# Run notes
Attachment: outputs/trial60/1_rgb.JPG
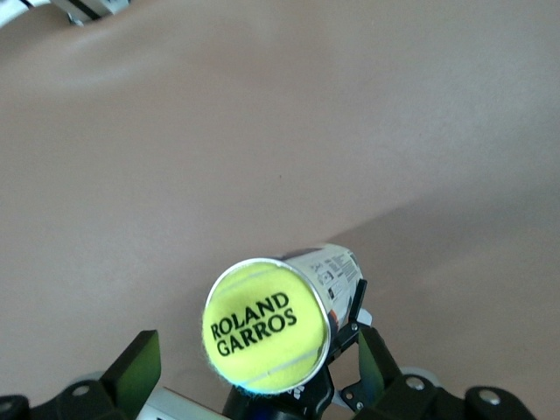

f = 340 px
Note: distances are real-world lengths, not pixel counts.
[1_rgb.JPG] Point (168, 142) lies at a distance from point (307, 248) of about 21.2 cm.
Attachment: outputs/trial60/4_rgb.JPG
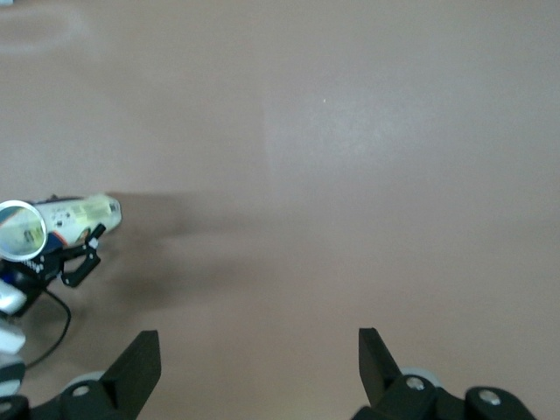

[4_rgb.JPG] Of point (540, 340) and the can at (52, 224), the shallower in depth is the can at (52, 224).
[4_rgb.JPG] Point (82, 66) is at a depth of 59.7 cm.
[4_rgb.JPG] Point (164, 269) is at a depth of 63.9 cm.
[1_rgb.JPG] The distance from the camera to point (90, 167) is 42.8 cm.
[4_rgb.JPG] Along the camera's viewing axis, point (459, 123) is 59.6 cm out.
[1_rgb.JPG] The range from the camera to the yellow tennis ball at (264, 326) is 15.7 cm.
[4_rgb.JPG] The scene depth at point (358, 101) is 59.5 cm.
